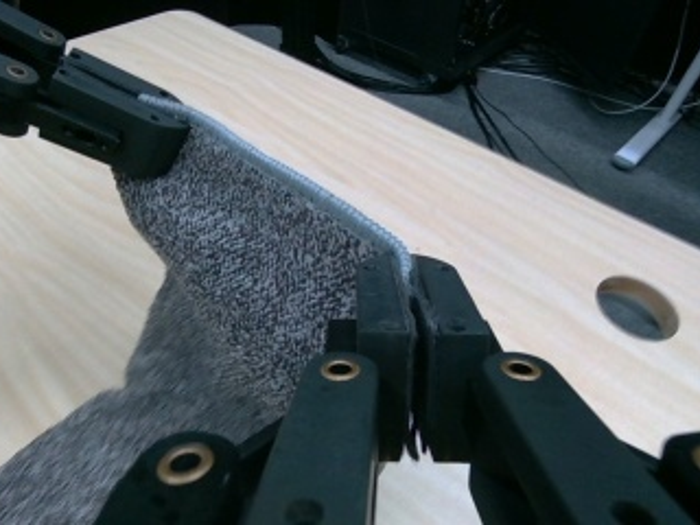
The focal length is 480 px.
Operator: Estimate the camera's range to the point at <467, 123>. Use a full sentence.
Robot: The image puts the point at <467, 123> at a depth of 1.554 metres.
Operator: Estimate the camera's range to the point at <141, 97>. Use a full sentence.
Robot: The point at <141, 97> appears at a camera distance of 0.157 metres.
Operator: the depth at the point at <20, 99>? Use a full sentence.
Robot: Relative to the camera, the point at <20, 99> sits at a depth of 0.137 metres.
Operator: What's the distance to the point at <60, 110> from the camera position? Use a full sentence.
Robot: By my estimate, the point at <60, 110> is 0.146 metres from the camera.
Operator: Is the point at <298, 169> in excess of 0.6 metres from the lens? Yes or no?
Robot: no
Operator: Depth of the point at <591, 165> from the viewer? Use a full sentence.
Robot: Measured from the camera, the point at <591, 165> is 1.446 metres away.
